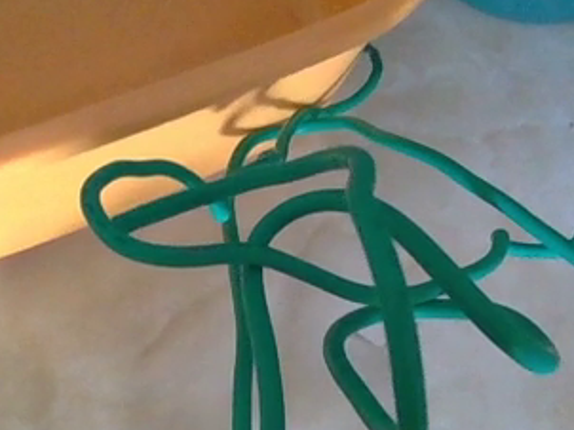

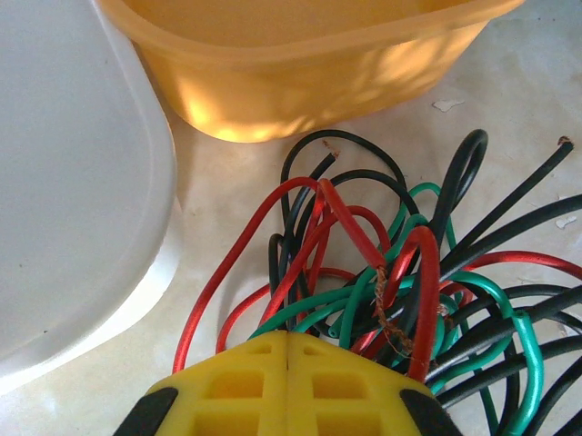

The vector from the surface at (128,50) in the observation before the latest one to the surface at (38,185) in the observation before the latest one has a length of 0.075 m.
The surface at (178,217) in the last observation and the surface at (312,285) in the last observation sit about 0.063 m from each other.
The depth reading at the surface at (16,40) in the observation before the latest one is 0.192 m.
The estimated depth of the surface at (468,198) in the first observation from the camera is 0.201 m.
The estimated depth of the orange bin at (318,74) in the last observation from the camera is 0.117 m.
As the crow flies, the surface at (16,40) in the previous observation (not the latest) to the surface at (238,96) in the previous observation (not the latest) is 0.090 m.
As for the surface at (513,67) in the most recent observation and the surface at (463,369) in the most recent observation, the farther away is the surface at (513,67) in the most recent observation.
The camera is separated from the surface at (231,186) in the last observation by 0.160 m.
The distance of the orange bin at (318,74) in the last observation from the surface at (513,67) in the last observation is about 0.136 m.
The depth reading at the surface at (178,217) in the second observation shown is 0.151 m.
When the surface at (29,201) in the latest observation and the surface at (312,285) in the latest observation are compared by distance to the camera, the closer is the surface at (312,285) in the latest observation.
